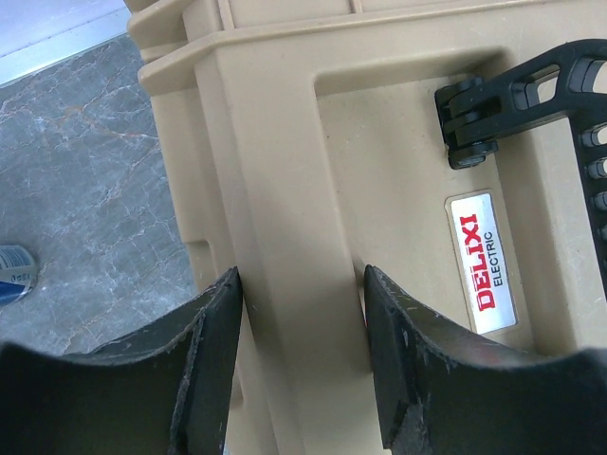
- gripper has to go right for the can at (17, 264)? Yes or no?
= no
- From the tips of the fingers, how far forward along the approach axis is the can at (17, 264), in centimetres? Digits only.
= 8.3
